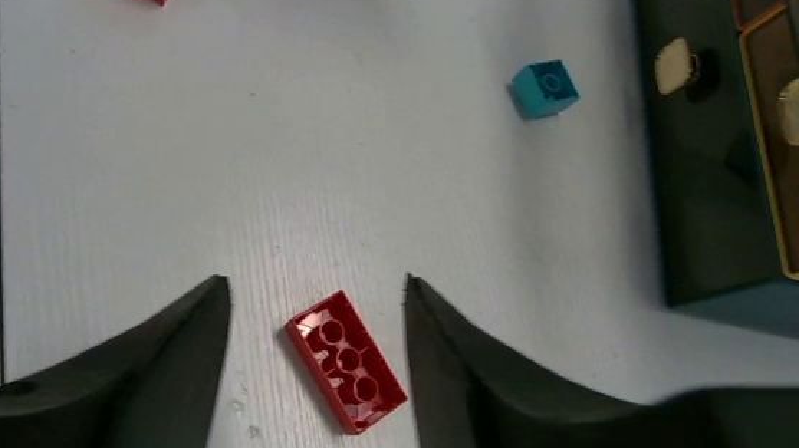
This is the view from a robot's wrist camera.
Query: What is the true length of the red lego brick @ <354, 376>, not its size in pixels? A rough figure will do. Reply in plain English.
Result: The estimated length of the red lego brick @ <354, 376> is 64 millimeters.
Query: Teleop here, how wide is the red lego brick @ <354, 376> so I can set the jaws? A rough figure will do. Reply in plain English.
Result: A gripper closing on the red lego brick @ <354, 376> needs an opening of about 34 millimeters.
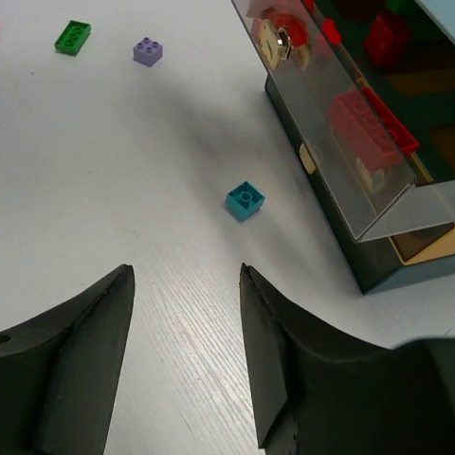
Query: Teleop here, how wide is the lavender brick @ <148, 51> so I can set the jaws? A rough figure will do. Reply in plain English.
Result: A gripper closing on the lavender brick @ <148, 51> needs an opening of about 41 millimeters.
